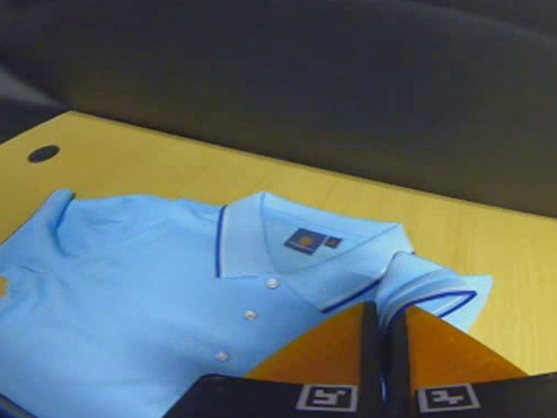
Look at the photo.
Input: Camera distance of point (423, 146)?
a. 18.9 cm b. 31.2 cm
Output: b
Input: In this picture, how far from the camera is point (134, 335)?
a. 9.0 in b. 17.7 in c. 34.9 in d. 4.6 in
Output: a
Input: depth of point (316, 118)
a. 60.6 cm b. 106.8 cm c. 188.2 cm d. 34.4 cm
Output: d
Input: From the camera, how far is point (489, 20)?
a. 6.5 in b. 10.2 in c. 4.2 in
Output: a
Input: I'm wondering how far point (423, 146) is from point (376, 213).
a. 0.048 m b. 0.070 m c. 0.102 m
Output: c
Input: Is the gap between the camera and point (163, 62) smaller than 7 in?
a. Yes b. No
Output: b
